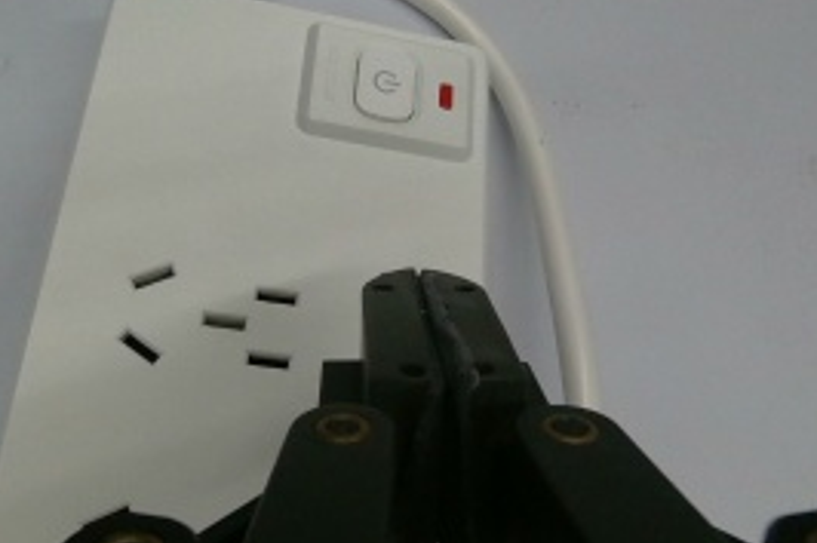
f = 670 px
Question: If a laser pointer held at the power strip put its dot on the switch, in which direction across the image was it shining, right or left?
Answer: right

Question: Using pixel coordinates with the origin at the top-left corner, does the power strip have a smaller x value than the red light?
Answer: yes

